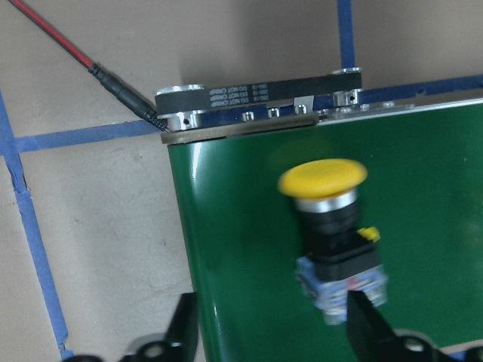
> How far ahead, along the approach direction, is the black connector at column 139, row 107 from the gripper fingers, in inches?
3.3
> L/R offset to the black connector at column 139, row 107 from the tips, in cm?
left: 8.2
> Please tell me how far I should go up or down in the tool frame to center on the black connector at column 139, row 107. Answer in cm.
up: 9.9
